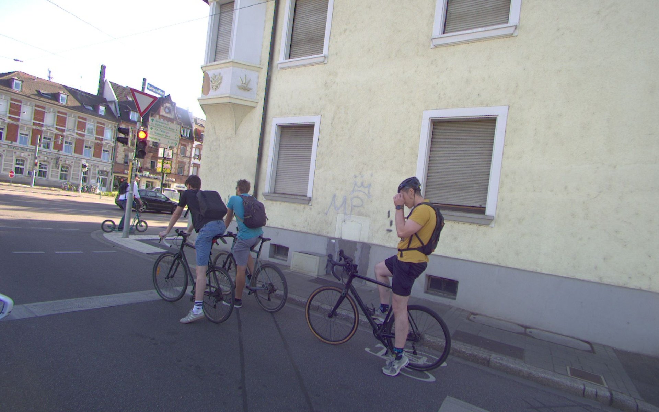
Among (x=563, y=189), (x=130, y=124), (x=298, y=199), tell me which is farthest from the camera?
(x=130, y=124)

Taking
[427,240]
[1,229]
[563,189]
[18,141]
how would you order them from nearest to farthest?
[427,240], [563,189], [1,229], [18,141]

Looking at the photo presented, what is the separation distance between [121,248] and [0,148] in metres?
51.1

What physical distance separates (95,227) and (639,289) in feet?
47.7

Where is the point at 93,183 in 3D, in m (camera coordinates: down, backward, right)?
(-4.67, -52.36, -36.72)

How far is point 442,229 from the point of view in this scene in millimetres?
3468

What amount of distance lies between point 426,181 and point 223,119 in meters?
6.12

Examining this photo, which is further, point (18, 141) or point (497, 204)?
point (18, 141)

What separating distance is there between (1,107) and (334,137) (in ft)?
183

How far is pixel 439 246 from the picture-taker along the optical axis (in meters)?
3.52

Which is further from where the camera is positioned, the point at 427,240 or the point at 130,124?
the point at 130,124

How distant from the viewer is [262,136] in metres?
8.94

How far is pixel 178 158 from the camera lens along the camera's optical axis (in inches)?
2521

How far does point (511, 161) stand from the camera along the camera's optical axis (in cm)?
599

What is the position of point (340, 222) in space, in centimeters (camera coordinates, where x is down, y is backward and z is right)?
(17, -771, 21)

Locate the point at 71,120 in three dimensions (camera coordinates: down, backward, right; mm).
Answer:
(-13296, -49347, -37790)

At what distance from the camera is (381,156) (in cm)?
723

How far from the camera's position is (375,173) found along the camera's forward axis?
24.0ft

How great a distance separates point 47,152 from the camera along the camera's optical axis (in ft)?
154

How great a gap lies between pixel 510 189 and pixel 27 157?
5937 centimetres

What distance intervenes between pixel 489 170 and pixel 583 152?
1413 mm

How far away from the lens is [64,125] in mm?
48529

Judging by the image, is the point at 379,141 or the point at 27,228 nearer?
the point at 379,141
